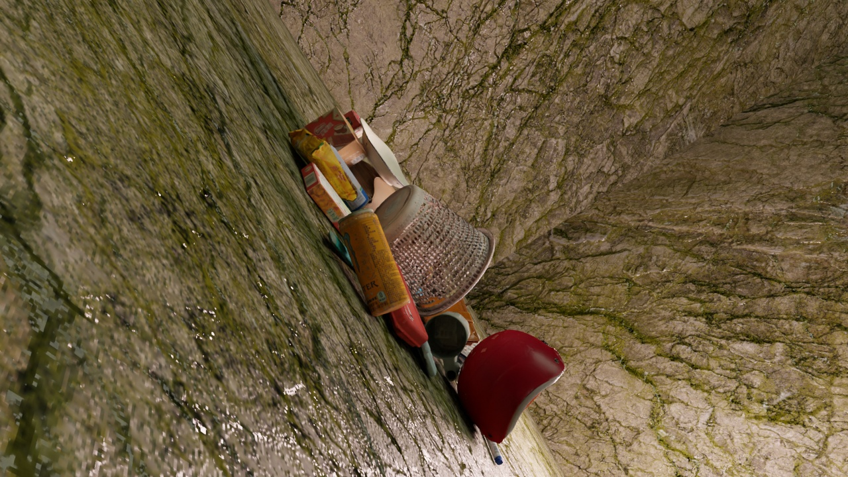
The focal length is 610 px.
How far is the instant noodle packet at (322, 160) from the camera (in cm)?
104.2
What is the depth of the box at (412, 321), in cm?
101.4
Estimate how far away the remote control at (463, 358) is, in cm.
127.4
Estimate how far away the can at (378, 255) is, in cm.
86.0
